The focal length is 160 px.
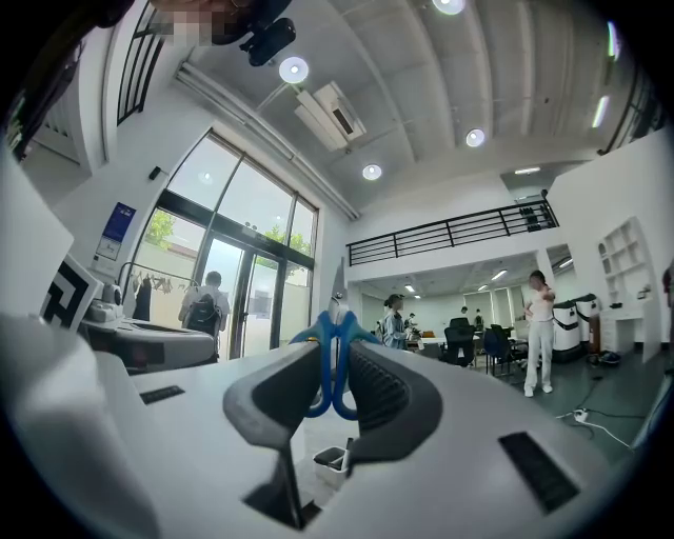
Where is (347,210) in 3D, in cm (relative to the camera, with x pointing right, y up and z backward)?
(27.4, 186.9, -510.9)

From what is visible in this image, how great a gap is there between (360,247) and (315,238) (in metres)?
1.480

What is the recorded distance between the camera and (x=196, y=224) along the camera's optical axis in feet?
6.493

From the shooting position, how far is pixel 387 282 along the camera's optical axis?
5217 mm

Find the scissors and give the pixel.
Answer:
(333, 358)

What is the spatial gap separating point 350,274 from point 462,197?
392.7cm

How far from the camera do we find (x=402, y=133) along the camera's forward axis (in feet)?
11.406

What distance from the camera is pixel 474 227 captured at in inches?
124.47

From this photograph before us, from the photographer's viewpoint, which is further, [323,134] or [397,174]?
[397,174]

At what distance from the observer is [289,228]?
365.9 cm

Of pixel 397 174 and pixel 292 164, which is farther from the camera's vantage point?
pixel 397 174

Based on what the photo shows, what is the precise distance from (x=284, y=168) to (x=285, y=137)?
1010mm

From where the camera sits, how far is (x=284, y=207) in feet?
12.071

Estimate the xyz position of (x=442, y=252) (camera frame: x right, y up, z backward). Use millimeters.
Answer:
(2483, 330, -3382)

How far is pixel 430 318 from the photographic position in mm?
6104

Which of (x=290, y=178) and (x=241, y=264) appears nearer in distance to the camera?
(x=241, y=264)

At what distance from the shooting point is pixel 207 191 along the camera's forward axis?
85.08 inches

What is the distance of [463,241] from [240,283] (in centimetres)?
494.5
